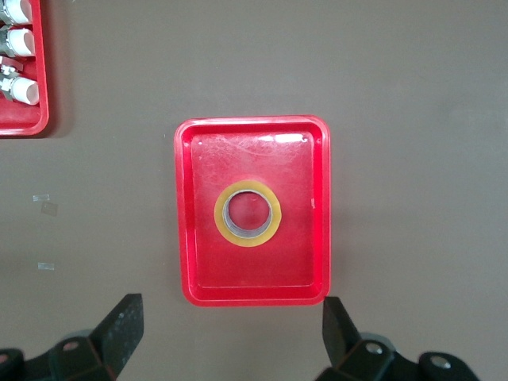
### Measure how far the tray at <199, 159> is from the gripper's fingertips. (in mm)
Around 419 millimetres to the tray at <199, 159>.

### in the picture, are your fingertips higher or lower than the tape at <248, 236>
In the picture, the fingertips appear lower than the tape at <248, 236>.

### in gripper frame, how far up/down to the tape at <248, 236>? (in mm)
The TCP, moving up or down in the gripper's own frame to center on the tape at <248, 236>, needs to go 59 millimetres down.

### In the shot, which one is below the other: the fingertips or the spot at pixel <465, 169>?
The fingertips appear below the spot at pixel <465, 169> in the shot.

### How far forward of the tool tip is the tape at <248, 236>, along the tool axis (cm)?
35.6 centimetres from the fingertips.

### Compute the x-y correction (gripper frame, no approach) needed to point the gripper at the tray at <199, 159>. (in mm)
Go 87 millimetres to the left and 73 millimetres up.

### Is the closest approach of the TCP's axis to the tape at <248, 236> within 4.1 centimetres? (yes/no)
no

